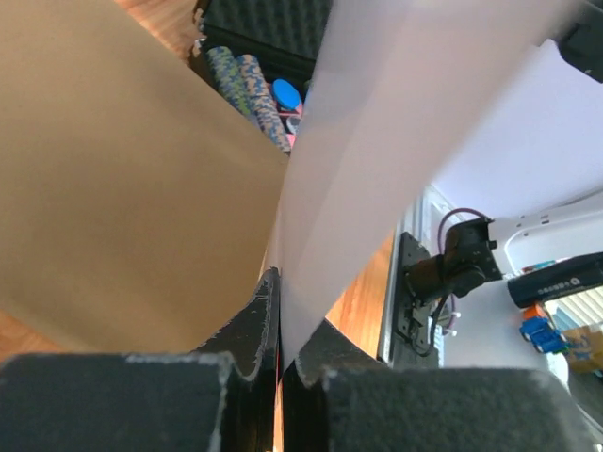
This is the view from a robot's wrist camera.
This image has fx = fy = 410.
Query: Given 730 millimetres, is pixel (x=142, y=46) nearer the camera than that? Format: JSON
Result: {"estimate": true}
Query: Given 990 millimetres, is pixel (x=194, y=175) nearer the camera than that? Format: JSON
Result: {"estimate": true}
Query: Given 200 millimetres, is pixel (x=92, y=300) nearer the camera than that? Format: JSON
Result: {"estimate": false}
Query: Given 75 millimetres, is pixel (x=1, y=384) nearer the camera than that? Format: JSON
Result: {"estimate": true}
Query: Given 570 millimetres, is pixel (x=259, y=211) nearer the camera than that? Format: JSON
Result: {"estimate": true}
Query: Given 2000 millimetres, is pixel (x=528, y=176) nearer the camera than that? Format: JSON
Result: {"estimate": true}
